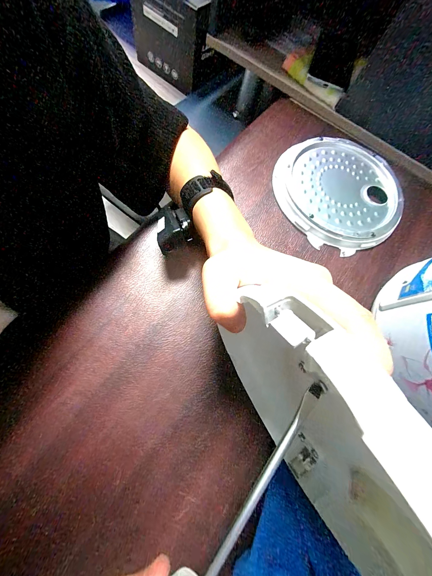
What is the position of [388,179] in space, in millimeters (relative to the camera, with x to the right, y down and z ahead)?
(273, -177, 384)

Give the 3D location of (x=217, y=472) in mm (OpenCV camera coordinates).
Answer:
(-1, 181, 253)

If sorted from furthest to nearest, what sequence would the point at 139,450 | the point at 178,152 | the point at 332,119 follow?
the point at 332,119 → the point at 178,152 → the point at 139,450

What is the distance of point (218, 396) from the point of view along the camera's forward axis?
274 millimetres

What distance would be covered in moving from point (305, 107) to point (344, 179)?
0.180m

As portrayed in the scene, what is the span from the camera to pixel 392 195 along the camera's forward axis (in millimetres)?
372

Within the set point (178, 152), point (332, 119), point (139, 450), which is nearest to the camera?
point (139, 450)

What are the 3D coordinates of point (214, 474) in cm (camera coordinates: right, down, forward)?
(-0.4, 18.2, 25.2)

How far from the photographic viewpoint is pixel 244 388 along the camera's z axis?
278 mm

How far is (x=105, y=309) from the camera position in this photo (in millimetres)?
276

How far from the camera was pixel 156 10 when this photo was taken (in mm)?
440

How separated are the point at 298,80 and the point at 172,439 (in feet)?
1.936

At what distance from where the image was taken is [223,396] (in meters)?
0.275

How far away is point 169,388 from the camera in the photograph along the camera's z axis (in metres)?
0.266

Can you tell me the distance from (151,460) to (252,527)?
0.115 meters

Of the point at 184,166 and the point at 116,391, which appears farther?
the point at 184,166

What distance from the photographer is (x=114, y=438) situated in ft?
0.815

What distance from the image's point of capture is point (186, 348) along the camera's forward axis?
28.0cm

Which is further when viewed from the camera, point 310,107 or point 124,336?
point 310,107

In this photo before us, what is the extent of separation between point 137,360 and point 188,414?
0.259ft

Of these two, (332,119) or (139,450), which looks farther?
(332,119)

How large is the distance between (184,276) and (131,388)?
139 mm

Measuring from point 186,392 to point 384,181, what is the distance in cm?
43.0
